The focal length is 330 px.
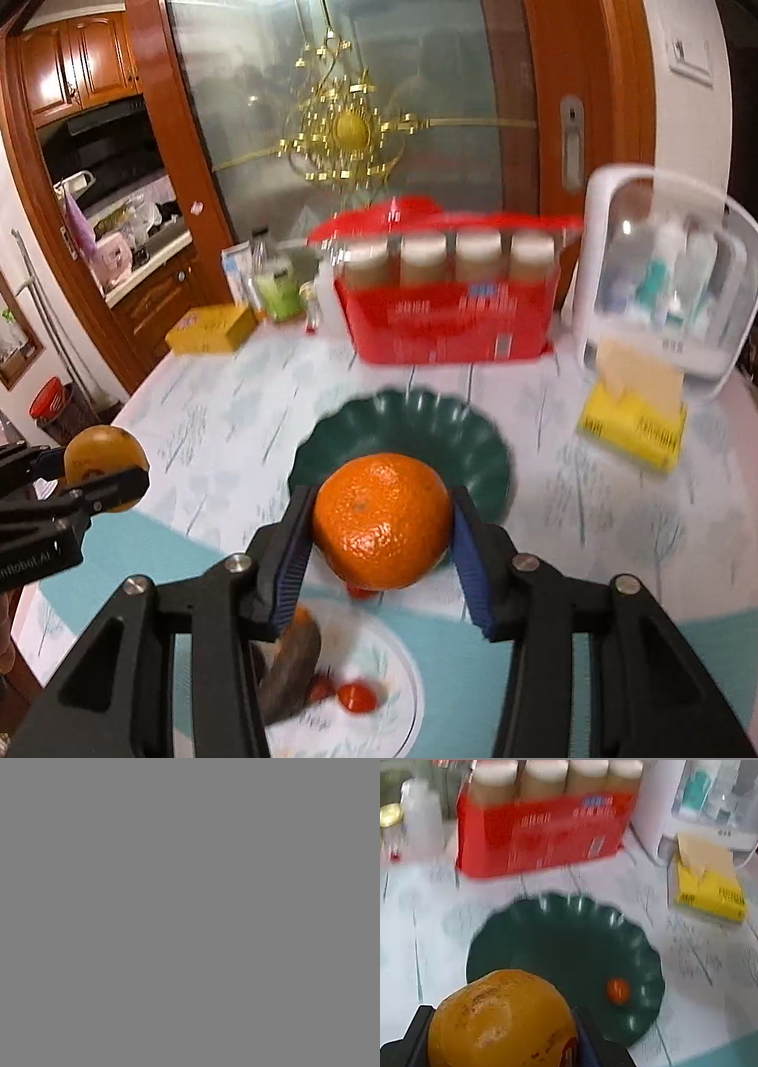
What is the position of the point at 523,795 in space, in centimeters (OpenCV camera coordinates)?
(-5.4, -15.3, 40.3)

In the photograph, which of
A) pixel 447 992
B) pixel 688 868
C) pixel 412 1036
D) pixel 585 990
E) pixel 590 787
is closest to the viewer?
pixel 412 1036

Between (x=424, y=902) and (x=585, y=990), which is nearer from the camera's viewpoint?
(x=585, y=990)

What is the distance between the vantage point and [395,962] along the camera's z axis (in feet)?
1.21

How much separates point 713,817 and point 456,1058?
0.57m

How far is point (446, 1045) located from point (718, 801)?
582 millimetres

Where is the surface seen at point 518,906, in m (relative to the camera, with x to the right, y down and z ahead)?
(-0.068, -0.010, 0.437)

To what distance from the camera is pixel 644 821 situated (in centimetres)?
58.2

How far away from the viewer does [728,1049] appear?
37.1 centimetres

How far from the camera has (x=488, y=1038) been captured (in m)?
0.08

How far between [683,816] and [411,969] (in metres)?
0.47

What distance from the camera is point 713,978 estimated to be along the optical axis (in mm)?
444

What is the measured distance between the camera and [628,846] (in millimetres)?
618

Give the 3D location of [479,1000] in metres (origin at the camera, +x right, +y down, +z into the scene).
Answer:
(-0.025, 0.025, 0.089)

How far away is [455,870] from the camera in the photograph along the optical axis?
1.638ft

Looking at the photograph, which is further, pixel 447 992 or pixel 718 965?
pixel 718 965

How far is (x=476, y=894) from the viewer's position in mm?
471

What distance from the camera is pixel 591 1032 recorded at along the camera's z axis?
0.10 meters

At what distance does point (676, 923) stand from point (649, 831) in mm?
177

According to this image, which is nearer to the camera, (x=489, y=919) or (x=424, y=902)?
(x=489, y=919)

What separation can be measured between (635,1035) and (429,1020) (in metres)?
0.30

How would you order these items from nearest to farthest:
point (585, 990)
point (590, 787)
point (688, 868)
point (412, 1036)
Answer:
point (412, 1036) → point (585, 990) → point (590, 787) → point (688, 868)

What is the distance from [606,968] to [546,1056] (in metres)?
0.34
